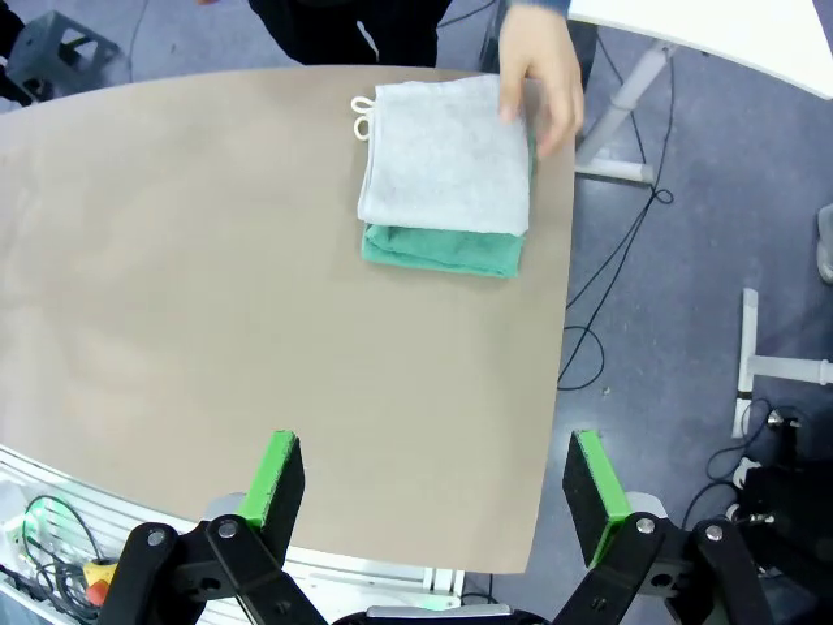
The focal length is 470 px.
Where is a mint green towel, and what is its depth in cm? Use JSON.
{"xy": [444, 250], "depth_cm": 49.7}
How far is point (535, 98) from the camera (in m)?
0.525
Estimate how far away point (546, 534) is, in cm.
138.4
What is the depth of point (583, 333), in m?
1.381
